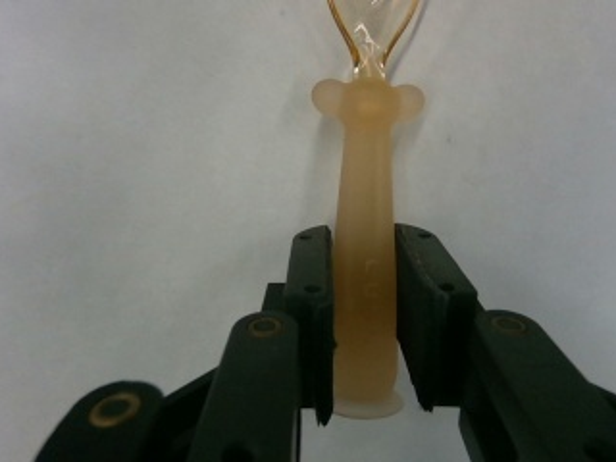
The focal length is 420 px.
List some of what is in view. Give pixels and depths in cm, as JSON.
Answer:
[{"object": "translucent amber plastic spoon", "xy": [364, 280], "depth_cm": 8.6}]

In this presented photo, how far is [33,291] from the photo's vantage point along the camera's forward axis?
117mm

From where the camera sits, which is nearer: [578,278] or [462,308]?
[462,308]

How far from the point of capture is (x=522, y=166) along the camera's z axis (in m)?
0.113

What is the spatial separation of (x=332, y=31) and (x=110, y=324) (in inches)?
3.95

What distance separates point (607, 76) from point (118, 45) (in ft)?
0.440

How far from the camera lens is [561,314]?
0.114 m

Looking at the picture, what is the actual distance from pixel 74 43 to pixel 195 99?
0.036 metres

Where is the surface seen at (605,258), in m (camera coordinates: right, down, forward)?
(0.084, 0.008, 0.113)

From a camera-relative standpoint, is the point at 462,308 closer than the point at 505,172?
Yes

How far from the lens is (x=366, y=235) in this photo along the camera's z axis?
8.7cm

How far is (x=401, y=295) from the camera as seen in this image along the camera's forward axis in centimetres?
8.4

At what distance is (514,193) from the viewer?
11.3cm

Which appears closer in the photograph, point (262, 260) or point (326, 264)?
point (326, 264)

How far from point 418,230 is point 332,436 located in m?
0.064

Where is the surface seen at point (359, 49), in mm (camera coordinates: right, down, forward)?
(14, -49, 111)

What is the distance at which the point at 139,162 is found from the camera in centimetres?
11.5

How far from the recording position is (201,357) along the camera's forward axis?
0.383ft
